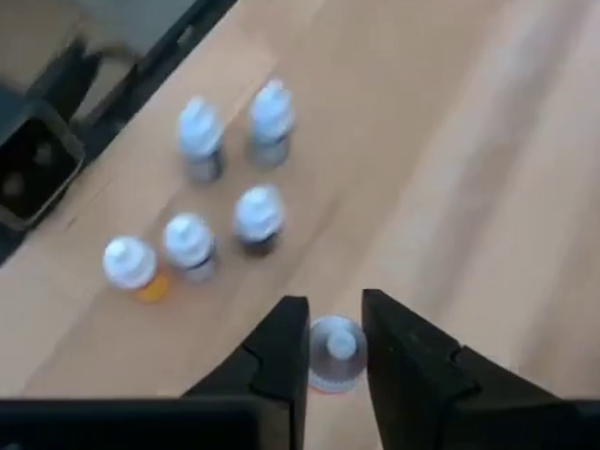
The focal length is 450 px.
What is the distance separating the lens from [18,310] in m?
0.190

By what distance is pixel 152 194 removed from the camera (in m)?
0.214

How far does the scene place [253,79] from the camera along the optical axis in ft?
0.797

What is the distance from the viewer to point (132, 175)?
0.217m

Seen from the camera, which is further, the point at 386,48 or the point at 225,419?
the point at 386,48

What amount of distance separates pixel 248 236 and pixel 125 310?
0.065 meters

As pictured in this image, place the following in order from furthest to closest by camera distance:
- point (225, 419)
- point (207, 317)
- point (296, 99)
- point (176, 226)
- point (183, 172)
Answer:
1. point (296, 99)
2. point (183, 172)
3. point (207, 317)
4. point (176, 226)
5. point (225, 419)

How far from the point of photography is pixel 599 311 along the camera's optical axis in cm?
21.0

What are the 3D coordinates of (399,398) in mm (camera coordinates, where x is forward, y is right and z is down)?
(76, 17, 30)

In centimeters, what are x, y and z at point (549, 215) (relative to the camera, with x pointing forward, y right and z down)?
(22.7, 12.6, -0.5)

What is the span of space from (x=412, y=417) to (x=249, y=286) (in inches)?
5.40

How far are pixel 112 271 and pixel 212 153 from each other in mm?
67

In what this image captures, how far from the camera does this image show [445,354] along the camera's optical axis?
0.072m

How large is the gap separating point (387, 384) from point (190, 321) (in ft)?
0.424

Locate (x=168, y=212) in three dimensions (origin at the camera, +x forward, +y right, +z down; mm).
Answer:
(212, -63, -6)

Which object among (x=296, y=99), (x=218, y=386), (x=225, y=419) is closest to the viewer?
(x=225, y=419)

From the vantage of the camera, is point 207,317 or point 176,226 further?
point 207,317

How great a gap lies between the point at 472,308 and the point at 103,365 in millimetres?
165

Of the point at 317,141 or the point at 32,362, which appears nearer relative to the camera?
the point at 32,362

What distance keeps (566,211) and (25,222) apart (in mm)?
258

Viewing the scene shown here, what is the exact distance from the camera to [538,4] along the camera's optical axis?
0.915 feet

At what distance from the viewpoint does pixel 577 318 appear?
208 millimetres

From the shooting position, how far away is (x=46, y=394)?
179mm
